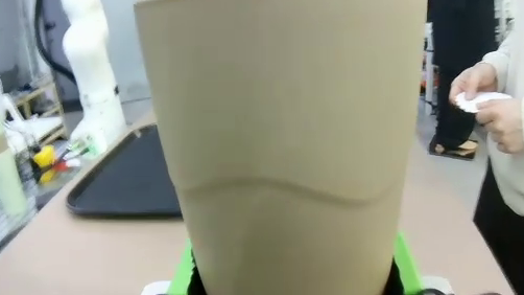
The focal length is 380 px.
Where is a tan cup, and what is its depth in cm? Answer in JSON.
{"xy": [283, 77], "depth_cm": 6.9}
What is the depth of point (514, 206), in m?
0.570
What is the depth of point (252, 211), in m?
0.086
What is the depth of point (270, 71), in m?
0.069
